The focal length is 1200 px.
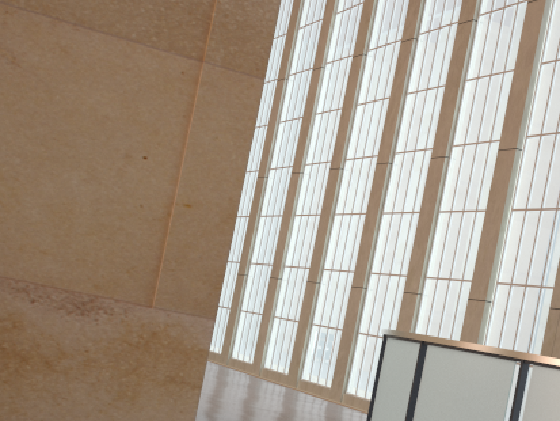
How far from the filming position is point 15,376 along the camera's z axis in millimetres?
9533

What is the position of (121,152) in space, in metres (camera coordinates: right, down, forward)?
(-1.27, -0.46, 9.89)

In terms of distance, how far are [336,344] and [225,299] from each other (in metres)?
10.5

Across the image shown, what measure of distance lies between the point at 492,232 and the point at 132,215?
1811 cm

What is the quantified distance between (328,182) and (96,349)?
2721 cm

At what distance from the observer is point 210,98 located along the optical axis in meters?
10.1

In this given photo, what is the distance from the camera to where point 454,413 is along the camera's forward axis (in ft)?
48.4

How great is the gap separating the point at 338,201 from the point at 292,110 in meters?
6.52

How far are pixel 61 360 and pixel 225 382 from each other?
57.1 ft

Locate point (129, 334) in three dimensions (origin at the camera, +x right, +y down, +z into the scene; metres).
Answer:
(-1.22, 1.02, 9.86)

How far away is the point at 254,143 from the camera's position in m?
44.6

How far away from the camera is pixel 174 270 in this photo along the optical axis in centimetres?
1000

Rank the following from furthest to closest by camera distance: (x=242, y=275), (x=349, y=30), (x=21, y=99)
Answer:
(x=242, y=275), (x=349, y=30), (x=21, y=99)

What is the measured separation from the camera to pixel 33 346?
31.4ft

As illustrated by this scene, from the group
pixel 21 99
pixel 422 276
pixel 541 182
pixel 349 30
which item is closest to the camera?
pixel 21 99

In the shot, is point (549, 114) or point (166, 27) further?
point (549, 114)

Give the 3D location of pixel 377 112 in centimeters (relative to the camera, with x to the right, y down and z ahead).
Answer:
(283, -282, 3490)

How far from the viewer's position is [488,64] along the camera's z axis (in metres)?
29.3

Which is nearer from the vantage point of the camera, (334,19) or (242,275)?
(334,19)

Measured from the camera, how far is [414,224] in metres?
31.1

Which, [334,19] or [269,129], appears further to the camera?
[269,129]

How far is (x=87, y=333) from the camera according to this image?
31.9ft

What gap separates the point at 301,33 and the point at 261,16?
3252 centimetres
